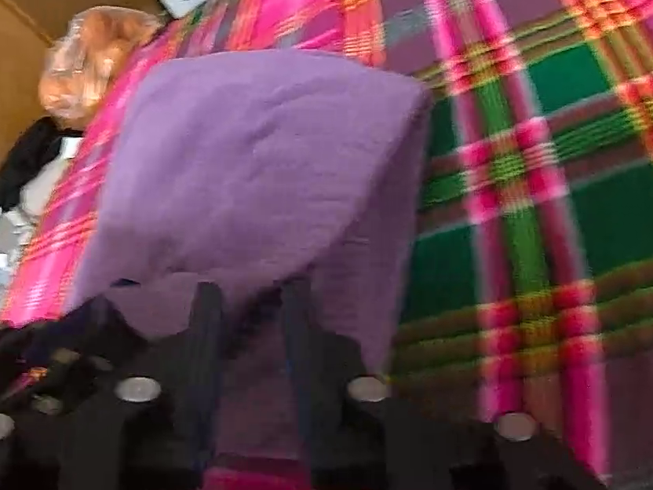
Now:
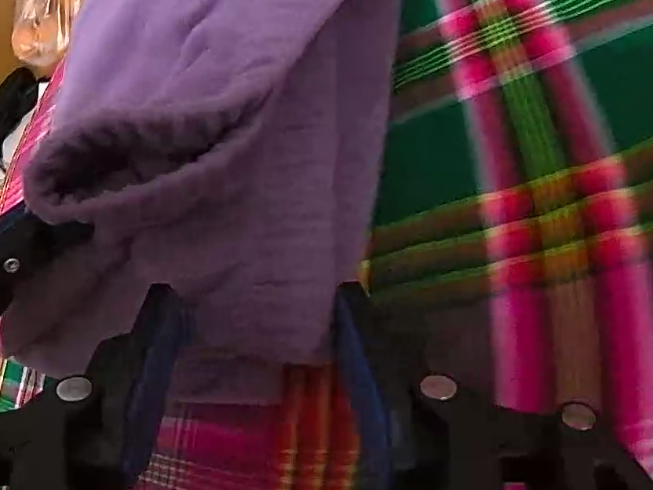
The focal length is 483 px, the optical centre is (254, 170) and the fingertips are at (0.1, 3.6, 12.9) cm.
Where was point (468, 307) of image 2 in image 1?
[462, 391]
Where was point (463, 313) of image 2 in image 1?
[459, 397]
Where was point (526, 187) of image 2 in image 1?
[515, 301]
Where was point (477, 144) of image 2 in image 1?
[480, 263]
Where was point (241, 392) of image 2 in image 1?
[281, 449]
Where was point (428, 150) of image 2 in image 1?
[441, 266]
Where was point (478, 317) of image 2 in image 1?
[469, 400]
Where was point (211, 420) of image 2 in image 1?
[254, 471]
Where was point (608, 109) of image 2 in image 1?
[587, 243]
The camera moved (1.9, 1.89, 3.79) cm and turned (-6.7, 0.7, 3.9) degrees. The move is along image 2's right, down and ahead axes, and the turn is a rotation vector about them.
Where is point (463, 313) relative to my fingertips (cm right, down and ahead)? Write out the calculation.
Match in image 1: (459, 397)
Lens distortion: too large to triangulate
Depth by eye ≈ 12.0 cm
Right of the camera ≈ 5.7 cm
Down from the camera ≈ 3.9 cm
From the fingertips = (right, down, depth) - fingertips = (5.7, 3.9, 12.0) - (0.1, 3.6, 12.9) = (5.6, 0.3, -0.9) cm
Would closing now pinch that exact spot? no
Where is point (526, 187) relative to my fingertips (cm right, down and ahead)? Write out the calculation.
Match in image 1: (515, 301)
Lens distortion: too large to triangulate
Depth by eye ≈ 12.6 cm
Right of the camera ≈ 8.0 cm
Down from the camera ≈ 0.5 cm
From the fingertips = (right, down, depth) - fingertips = (8.0, 0.5, 12.6) - (0.1, 3.6, 12.9) = (7.9, -3.1, -0.3) cm
Would closing now pinch that exact spot? no
